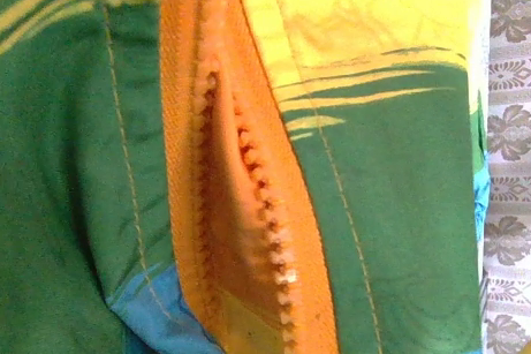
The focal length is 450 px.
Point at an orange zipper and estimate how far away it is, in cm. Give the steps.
Position in the image: (245, 230)
Opposite edges: (170, 196), (300, 171)
Size in pixels = √((300 - 170)² + (196 - 171)²) = 132 px
Actual size ≈ 2.3 cm
Distance = focal length · actual size / size in pixels = 450 · 2.3 / 132 = 7.8 cm
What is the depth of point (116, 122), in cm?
7.1
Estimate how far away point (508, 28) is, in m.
0.532
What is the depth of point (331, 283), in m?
0.083
